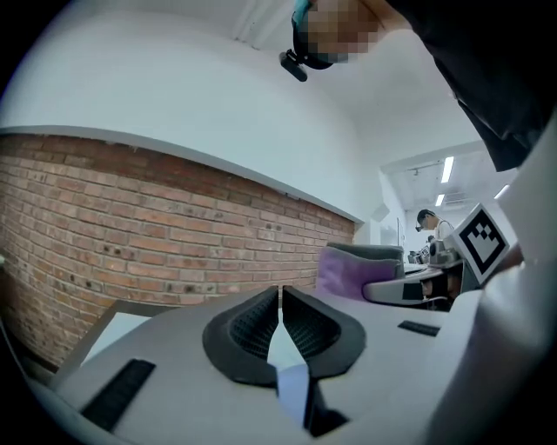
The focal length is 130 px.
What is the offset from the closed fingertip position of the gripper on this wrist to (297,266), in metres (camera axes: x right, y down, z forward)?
(0.117, 0.252, 0.735)

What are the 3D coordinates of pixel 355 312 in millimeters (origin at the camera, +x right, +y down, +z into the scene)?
(41, 49, 56)

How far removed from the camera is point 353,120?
1.622 metres

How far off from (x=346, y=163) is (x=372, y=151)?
0.668 m

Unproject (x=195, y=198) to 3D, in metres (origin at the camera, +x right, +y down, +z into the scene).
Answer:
(-0.386, -0.104, 0.546)

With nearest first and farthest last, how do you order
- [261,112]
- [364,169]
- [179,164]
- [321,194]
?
[179,164], [261,112], [321,194], [364,169]

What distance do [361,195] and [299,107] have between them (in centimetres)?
105.0

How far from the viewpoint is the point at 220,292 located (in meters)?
0.560

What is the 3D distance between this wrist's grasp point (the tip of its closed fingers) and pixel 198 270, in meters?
0.580

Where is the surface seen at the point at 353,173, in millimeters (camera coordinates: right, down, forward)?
(780, -495, 1209)

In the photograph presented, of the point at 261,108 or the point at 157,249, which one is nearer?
the point at 157,249

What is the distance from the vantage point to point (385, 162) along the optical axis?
3.985ft

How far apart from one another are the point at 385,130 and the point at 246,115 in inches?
71.70

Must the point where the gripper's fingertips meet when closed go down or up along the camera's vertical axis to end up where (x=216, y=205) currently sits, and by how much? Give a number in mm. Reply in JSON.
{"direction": "up", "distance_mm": 129}

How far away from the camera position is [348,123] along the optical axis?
1416mm

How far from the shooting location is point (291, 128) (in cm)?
75.4

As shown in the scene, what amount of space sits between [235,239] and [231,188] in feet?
0.876

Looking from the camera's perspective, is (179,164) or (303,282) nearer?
(179,164)

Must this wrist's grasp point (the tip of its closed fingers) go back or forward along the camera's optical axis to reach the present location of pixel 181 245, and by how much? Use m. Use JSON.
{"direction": "forward", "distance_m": 0.383}

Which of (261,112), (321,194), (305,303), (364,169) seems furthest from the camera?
(364,169)

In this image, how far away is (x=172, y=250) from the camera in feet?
1.538

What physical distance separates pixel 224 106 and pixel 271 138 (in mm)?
302

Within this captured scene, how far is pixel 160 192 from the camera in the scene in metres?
0.456

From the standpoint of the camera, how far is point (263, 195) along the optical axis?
757 millimetres

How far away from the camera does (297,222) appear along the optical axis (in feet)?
2.911

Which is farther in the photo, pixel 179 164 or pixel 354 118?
pixel 354 118

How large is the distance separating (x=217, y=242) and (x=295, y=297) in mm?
588
